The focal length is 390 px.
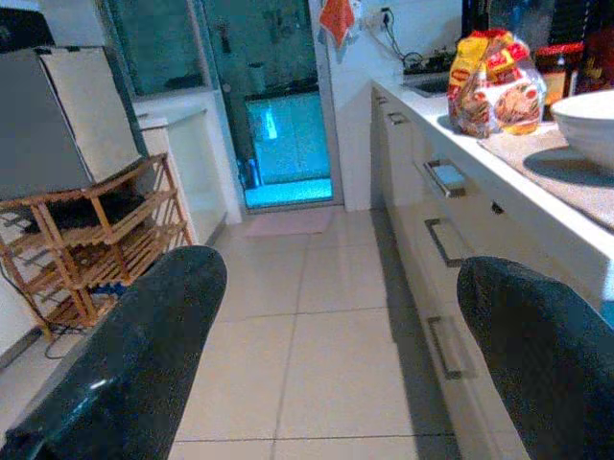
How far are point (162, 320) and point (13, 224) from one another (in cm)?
152.7

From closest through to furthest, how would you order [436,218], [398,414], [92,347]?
[92,347] < [436,218] < [398,414]

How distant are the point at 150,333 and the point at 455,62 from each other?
0.670 metres

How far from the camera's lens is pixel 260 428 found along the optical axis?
1018 mm

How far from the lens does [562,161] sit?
43.1cm

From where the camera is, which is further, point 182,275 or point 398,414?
point 398,414

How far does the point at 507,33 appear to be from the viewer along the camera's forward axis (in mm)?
527

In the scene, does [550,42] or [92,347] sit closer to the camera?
[92,347]

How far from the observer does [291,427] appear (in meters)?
1.009

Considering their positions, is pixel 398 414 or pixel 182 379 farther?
pixel 398 414

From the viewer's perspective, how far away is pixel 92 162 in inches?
45.73

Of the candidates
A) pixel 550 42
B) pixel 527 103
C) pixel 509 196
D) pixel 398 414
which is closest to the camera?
pixel 509 196

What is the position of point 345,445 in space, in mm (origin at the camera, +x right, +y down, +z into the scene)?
(88, 520, 944)

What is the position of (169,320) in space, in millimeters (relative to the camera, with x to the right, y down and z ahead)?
(-25, 16, 70)

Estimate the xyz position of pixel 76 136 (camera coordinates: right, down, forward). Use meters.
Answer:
(-0.662, -0.270, 1.100)

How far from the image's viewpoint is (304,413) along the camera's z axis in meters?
1.040

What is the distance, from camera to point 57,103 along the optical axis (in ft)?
3.463

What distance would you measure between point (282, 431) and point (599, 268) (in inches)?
36.25

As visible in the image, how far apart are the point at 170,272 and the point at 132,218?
1.353 m

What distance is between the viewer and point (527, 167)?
1.436 feet

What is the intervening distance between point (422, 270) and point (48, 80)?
1111mm

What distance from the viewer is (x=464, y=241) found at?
0.601 meters

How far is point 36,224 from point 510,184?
143.3 cm
